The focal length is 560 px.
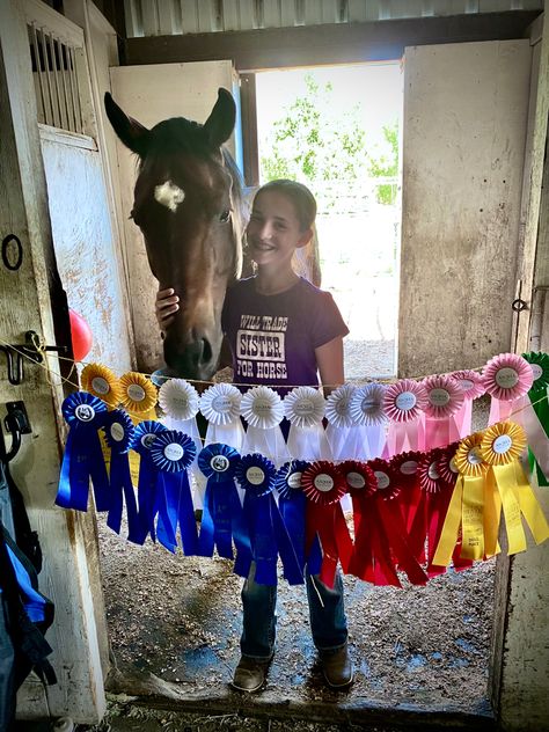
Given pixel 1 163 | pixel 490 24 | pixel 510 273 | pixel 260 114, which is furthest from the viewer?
pixel 510 273

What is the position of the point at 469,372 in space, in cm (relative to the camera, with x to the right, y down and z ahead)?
(49, 2, 140)

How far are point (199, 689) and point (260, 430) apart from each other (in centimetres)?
99

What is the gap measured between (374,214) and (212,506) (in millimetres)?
2301

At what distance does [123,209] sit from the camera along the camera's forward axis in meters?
2.94

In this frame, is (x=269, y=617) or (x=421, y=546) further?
(x=269, y=617)

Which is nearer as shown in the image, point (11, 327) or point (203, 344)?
point (11, 327)

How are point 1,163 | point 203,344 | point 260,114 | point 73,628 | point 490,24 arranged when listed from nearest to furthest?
1. point 1,163
2. point 73,628
3. point 203,344
4. point 260,114
5. point 490,24

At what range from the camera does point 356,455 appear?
1508 millimetres

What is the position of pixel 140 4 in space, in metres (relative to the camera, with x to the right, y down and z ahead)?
(-0.67, -1.82, 2.81)

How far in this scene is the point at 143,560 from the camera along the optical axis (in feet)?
8.79

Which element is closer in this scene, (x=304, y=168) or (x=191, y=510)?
(x=191, y=510)

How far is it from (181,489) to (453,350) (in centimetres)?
350

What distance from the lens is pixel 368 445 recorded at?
1506 millimetres

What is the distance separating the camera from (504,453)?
4.50 ft

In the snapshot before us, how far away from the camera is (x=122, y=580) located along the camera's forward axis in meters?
2.52

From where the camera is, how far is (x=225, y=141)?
6.38ft

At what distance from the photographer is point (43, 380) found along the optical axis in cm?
151

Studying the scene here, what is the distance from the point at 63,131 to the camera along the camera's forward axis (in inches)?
126

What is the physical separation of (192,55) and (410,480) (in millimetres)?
2708

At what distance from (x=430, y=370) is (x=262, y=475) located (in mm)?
3283

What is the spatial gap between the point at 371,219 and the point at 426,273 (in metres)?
1.40

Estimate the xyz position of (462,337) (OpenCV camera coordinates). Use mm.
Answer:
(1537, -232, 4566)
